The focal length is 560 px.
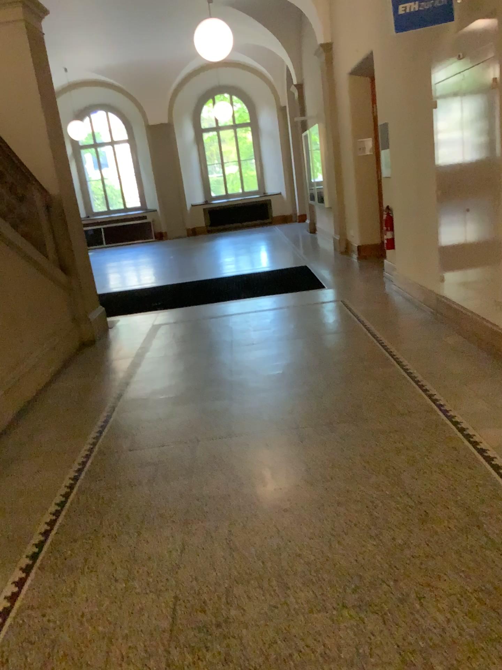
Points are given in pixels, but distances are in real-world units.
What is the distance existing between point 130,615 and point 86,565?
392 millimetres

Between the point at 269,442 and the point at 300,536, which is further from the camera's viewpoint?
the point at 269,442

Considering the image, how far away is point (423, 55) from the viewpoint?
4.19m

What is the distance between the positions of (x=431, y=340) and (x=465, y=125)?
158 centimetres

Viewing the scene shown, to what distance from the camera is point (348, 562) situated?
6.87 feet

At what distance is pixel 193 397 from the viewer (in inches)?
153

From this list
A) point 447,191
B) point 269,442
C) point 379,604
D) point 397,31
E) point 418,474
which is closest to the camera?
point 379,604

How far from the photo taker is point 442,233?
4445mm

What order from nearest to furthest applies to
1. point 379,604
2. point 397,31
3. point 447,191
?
point 379,604 → point 397,31 → point 447,191

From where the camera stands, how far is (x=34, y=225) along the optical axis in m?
4.82

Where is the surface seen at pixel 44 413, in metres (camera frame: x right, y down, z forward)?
(-1.46, 0.61, 3.96)

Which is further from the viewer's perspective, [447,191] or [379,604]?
[447,191]

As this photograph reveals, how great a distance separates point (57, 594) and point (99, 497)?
0.66 meters

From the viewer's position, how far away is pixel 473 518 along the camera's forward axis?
225cm

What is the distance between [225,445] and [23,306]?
7.28 feet

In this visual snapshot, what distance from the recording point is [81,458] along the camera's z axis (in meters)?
3.22

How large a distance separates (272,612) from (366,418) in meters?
1.53

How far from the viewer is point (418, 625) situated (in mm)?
1768

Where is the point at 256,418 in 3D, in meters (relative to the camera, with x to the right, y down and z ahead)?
(0.04, 0.56, 3.44)

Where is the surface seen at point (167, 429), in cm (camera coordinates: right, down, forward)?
(-51, 63, 345)

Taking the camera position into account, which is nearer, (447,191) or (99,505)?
(99,505)

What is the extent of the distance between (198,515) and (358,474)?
0.78 metres

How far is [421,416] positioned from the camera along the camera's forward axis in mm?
3174
